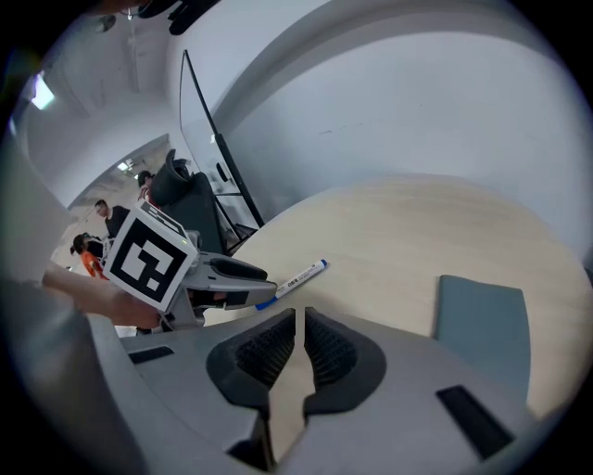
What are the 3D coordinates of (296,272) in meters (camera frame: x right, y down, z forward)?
(0.000, 0.068, 0.271)

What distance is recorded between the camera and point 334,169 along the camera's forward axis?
0.749 metres

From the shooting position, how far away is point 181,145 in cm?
177.0

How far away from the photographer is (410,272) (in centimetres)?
18.3

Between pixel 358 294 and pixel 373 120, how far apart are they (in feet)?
2.288

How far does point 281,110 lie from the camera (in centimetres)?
69.3

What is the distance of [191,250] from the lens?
4.16 inches

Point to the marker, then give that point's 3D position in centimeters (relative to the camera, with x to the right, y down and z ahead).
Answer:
(302, 275), at (1.0, 6.6, 24.2)

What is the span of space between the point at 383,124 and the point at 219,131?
63.67 inches

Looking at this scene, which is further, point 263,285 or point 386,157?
point 386,157

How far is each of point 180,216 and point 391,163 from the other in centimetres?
101.8

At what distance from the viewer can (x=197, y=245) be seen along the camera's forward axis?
0.550 ft

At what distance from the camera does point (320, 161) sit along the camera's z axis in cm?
78.0

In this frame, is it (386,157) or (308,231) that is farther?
(386,157)

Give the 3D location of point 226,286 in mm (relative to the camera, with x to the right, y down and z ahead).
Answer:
(-81, 55, 145)

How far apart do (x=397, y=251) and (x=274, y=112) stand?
103.5 cm

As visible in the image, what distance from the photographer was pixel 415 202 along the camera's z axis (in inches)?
12.37

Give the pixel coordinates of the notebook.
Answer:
(482, 324)

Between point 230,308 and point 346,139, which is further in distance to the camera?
point 346,139
